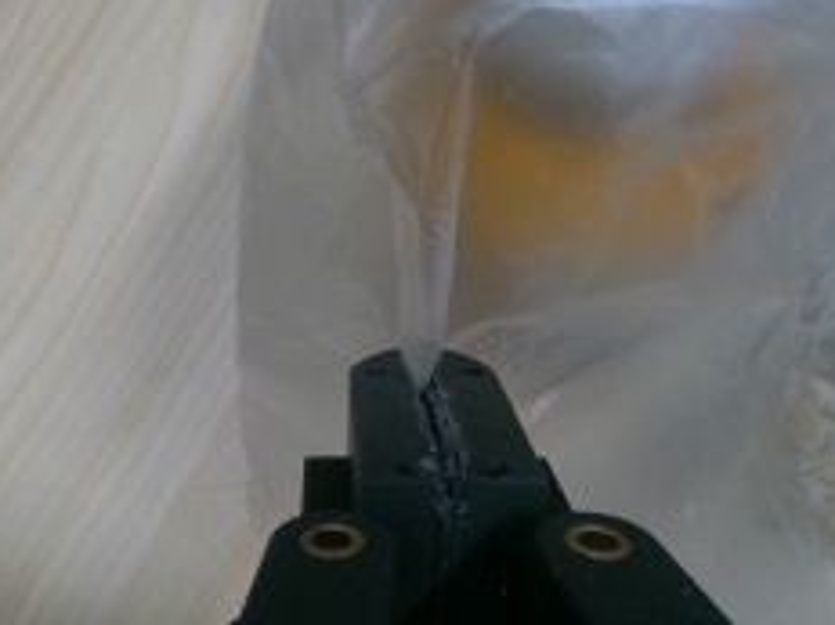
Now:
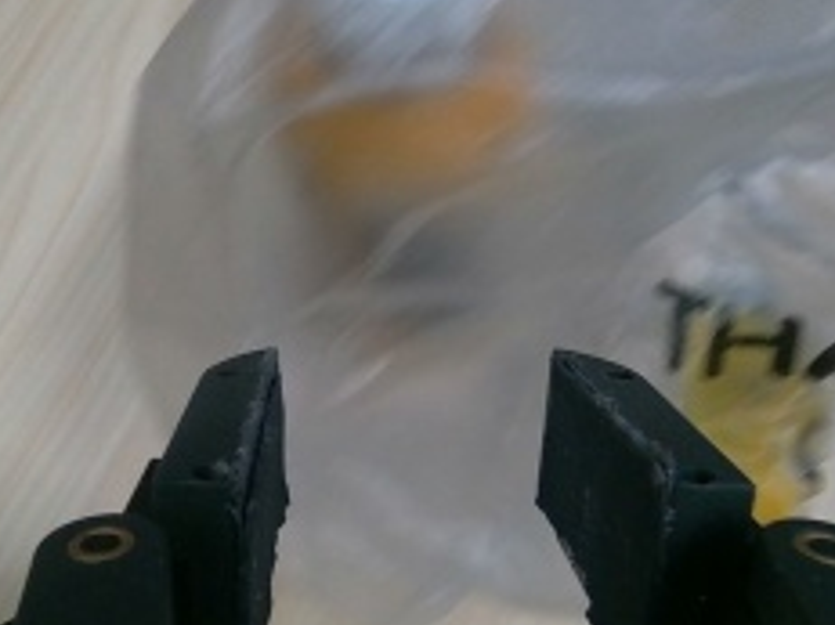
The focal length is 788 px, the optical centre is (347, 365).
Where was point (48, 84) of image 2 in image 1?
[114, 52]
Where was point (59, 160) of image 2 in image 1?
[124, 142]
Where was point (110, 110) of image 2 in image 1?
[183, 83]
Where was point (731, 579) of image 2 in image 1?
on the gripper
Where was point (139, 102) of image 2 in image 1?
[216, 75]
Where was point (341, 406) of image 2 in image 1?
hidden
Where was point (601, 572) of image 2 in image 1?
on the gripper
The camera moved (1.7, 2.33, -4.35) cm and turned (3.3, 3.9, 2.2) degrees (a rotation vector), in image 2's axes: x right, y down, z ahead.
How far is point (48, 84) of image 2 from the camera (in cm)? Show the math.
Same point in image 1: (114, 52)
Lens distortion: small
Without the rotation = (114, 52) rotated by (-3.3, -3.9, -2.2) degrees = (49, 107)
Disparity in y = 107 − 84 = 23 px
Pixels from centre = 107 − 365 = -258 px
Depth = (focal length × move down − pixels from centre × move ahead) ÷ disparity = (788 × 2.33 − (-258) × (-4.35)) ÷ 23 = (1836.04 − 1122.3) ÷ 23 = 713.74 ÷ 23 = 31.0 cm
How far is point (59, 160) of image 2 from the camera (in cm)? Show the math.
Same point in image 1: (124, 142)
Lens distortion: small
Without the rotation = (124, 142) rotated by (-3.3, -3.9, -2.2) degrees = (61, 196)
Disparity in y = 196 − 160 = 36 px
Pixels from centre = 196 − 365 = -169 px
Depth = (focal length × move down − pixels from centre × move ahead) ÷ disparity = (788 × 2.33 − (-169) × (-4.35)) ÷ 36 = (1836.04 − 735.15) ÷ 36 = 1100.89 ÷ 36 = 30.6 cm
